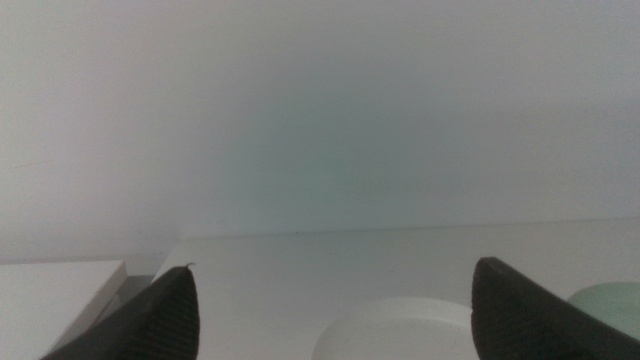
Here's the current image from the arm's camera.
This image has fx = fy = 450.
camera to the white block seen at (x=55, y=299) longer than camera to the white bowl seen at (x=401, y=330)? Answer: Yes
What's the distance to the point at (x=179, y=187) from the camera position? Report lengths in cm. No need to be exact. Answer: Looks like 66 centimeters.
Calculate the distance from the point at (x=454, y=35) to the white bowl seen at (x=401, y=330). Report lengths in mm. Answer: The distance is about 375 millimeters.
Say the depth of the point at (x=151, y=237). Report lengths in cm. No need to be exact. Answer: It's 68 centimeters away.
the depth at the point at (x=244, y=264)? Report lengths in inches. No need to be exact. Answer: Around 24 inches.
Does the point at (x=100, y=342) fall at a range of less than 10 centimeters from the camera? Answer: Yes
